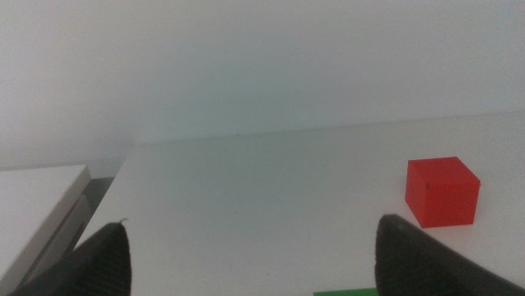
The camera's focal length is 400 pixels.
Input: How far are the fingers' ends from the red cube? Tell me briefly.
Output: From the end effector fingertips to the red cube it is 0.331 m.
